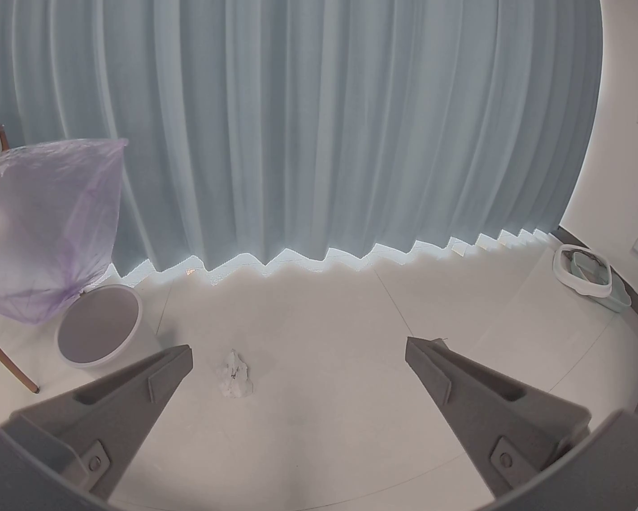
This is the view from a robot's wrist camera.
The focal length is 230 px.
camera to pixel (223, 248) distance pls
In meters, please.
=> 0.808 meters or so.
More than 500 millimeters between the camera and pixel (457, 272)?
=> yes
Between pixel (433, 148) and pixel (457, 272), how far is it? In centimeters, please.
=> I'd say 50.5 centimeters.
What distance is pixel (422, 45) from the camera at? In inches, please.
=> Depth: 18.5 inches.
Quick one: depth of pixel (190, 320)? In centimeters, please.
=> Approximately 67.4 centimeters.
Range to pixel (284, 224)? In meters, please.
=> About 0.832 meters.
